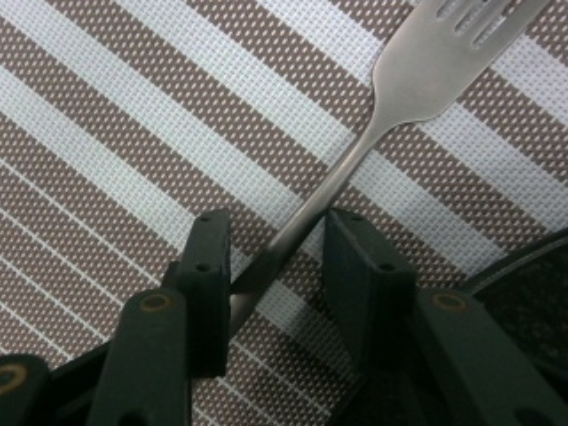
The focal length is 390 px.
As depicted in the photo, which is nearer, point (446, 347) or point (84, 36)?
point (446, 347)

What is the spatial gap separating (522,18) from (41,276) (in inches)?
5.92

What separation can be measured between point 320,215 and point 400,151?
0.027 metres

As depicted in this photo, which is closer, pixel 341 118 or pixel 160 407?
pixel 160 407

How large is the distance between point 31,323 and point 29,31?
0.088m

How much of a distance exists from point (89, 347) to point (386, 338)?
0.092m

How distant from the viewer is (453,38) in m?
0.103

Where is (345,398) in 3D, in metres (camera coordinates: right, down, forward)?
(0.014, 0.044, 0.093)

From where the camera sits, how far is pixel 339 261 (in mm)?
85

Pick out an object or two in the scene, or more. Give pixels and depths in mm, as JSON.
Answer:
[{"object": "silver fork", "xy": [412, 87], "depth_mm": 105}, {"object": "brown-and-white striped mat", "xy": [48, 178], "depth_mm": 108}]

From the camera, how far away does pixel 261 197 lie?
4.32 inches

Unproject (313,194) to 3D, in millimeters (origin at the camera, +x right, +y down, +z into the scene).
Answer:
(8, -5, 108)

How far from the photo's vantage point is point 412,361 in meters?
0.066

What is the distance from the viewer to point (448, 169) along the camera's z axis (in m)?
0.108

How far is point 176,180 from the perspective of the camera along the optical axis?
4.28 inches

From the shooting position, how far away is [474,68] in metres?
0.104

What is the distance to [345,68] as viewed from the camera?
0.105 meters
